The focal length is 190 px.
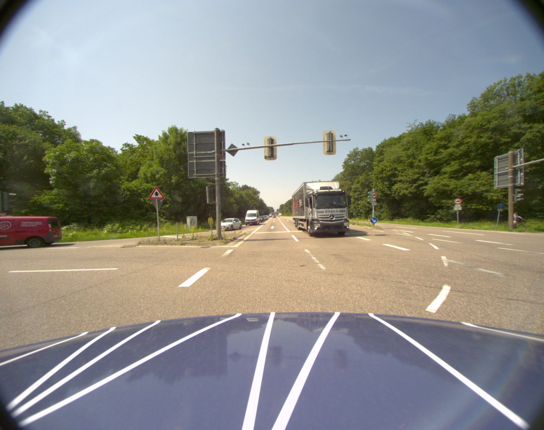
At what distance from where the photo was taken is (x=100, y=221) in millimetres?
18623

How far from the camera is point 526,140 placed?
63.6 feet

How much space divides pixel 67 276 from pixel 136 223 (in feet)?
55.9

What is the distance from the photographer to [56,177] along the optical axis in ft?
56.4

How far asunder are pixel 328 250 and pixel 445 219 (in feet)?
104

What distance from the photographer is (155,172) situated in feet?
81.9

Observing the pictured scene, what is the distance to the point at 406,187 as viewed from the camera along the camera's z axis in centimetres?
3162

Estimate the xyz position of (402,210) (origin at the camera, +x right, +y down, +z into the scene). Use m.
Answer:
(24.95, -1.33, 36.72)

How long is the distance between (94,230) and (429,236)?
88.7 ft

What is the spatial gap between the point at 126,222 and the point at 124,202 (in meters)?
6.93

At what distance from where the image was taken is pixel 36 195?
1841cm

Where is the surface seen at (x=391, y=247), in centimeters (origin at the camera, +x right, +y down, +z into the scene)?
(525, 137, 850)

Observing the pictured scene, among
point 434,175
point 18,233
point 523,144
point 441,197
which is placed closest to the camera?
point 18,233

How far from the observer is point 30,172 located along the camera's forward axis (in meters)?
19.2

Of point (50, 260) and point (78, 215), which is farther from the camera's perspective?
point (78, 215)

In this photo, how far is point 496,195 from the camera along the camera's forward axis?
69.0ft

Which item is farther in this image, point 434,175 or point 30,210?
point 434,175

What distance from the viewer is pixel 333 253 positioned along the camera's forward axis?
7.84 m

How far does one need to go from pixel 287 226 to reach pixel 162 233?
568 inches

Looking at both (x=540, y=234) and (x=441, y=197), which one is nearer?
(x=540, y=234)

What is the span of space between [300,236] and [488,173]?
2588cm

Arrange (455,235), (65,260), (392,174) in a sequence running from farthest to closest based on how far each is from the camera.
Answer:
(392,174) → (455,235) → (65,260)

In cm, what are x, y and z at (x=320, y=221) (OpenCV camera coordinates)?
(309, 29, 1240)
